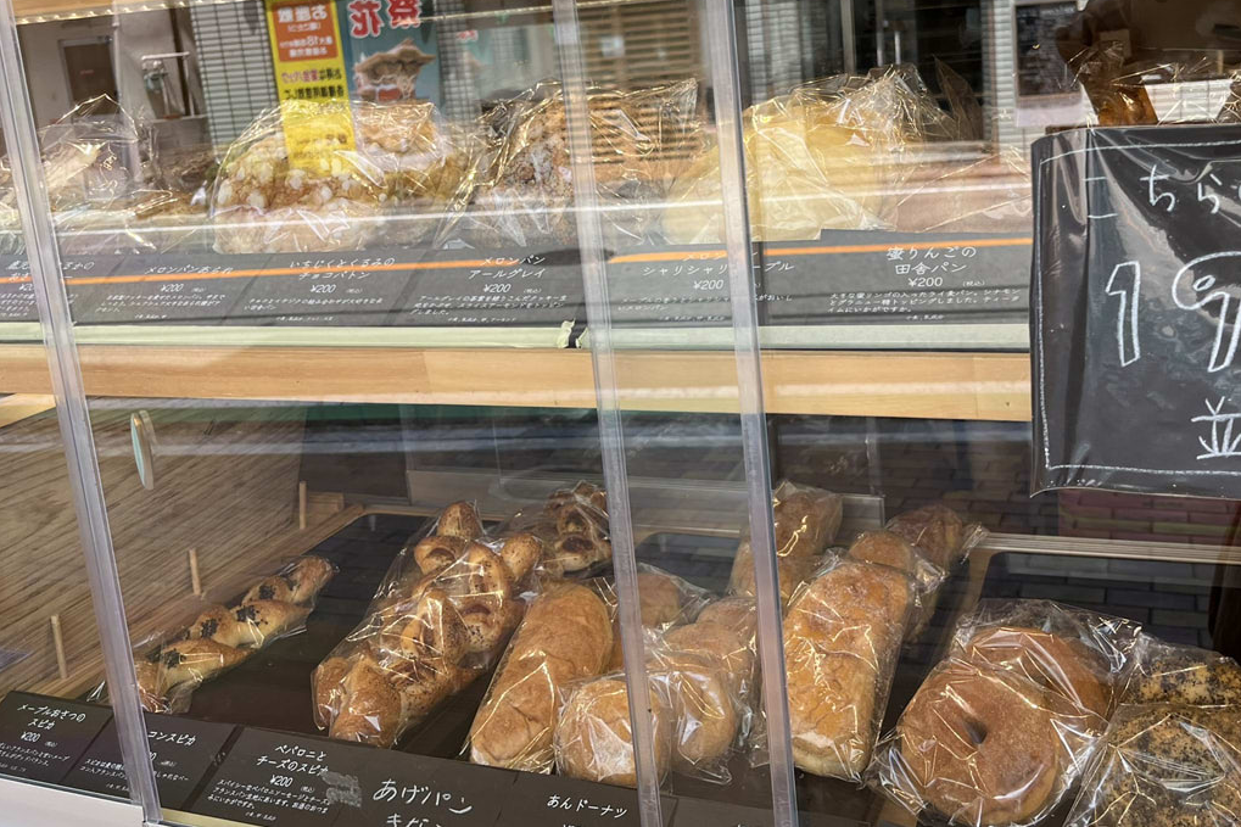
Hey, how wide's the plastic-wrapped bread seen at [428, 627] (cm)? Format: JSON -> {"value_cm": 8.3}
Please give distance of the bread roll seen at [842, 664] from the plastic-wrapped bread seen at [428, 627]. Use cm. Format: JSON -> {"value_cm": 27.6}
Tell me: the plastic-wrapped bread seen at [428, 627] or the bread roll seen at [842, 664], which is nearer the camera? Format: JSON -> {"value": "bread roll"}
